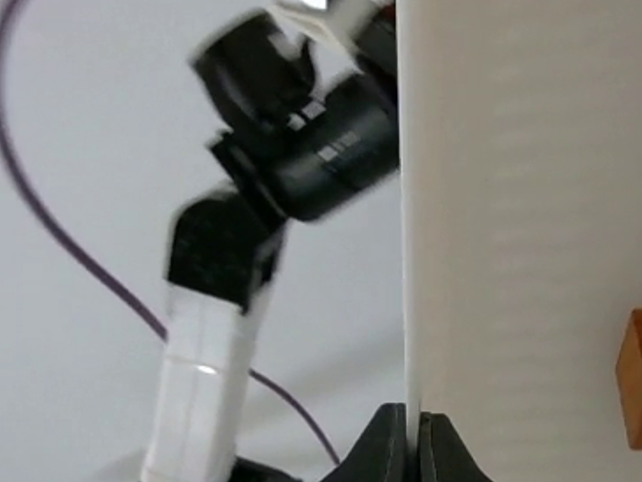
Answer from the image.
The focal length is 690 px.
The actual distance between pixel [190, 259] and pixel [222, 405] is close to 4 inches.
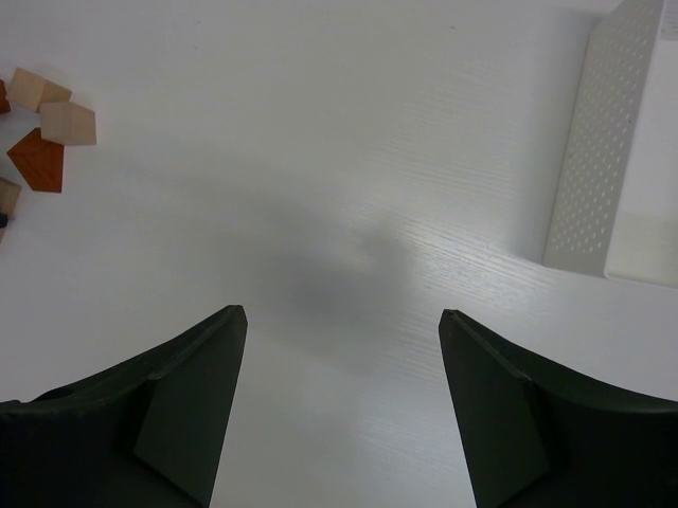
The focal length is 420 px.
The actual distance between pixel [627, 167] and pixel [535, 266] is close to 5 inches.
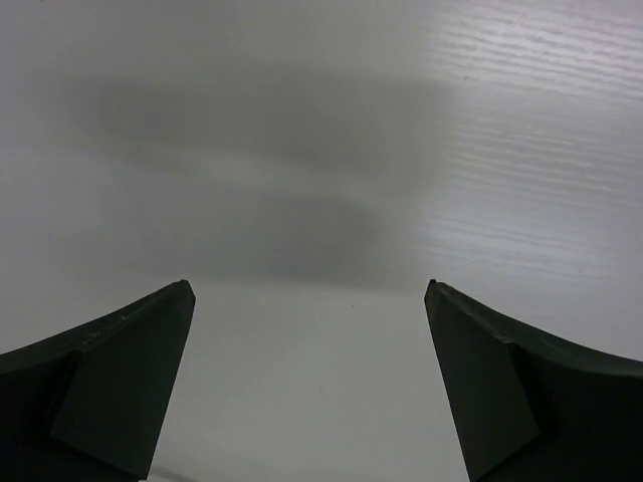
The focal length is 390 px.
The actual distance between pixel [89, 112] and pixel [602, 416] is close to 8 inches.
